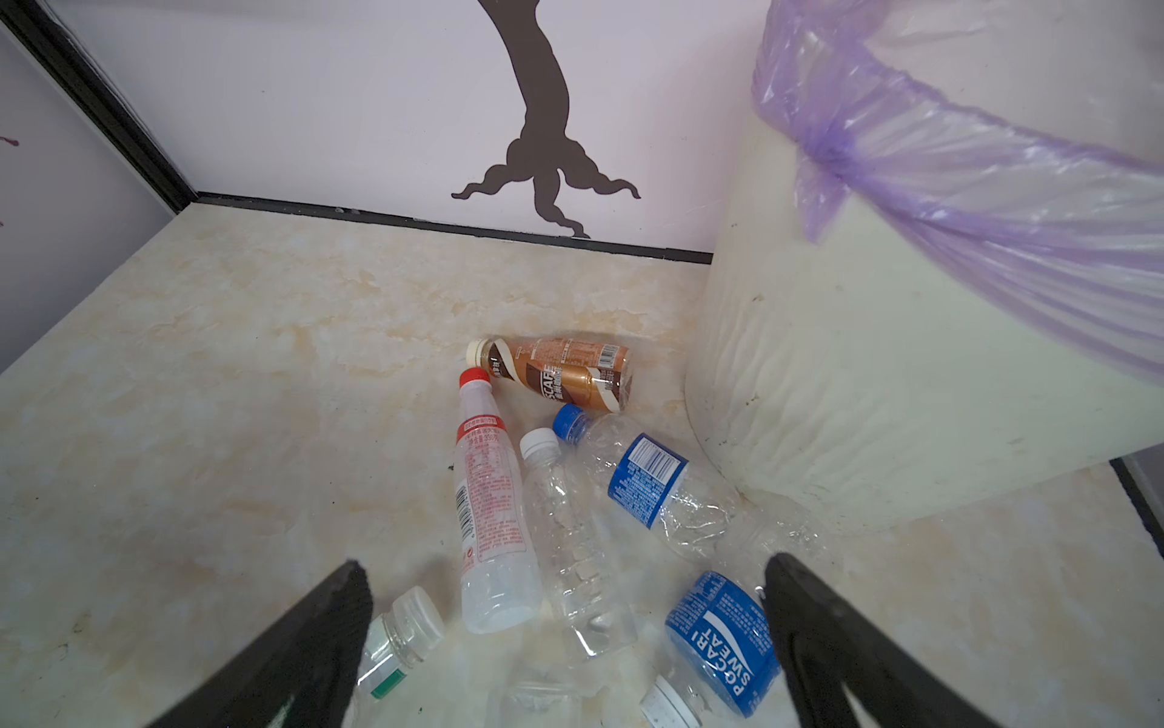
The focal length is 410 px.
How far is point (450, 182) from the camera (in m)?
0.554
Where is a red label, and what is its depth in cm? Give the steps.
Position in the image: (487, 420)
Edges: (457, 432), (501, 419)
Span in pixels = sqrt((501 - 457)^2 + (432 - 419)^2) = 46 px
Physical span ≈ 3.8 cm
Distance = focal length * physical span / span in pixels = 410 * 3.8 / 46 = 33.9 cm
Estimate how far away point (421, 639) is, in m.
0.258
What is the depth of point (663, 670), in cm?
28.6
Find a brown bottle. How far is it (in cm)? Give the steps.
Position in the image: (571, 370)
Edges: (544, 396), (553, 338)
Span in pixels = sqrt((553 - 544)^2 + (396 - 338)^2) = 59 px
Physical span ≈ 5.1 cm
Distance = focal length * physical span / span in pixels = 410 * 5.1 / 59 = 35.4 cm
